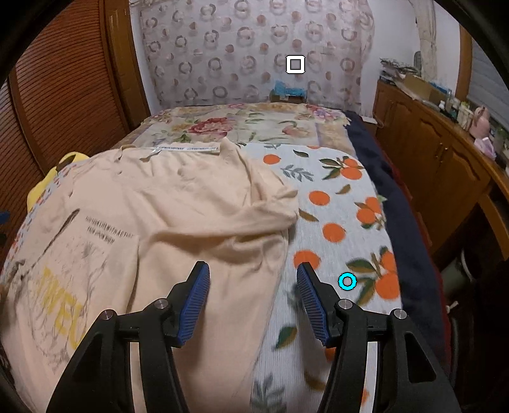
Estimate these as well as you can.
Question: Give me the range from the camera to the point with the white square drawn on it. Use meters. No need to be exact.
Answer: 1.4 m

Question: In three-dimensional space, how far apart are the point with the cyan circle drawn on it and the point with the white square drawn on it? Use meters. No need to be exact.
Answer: 1.9 m

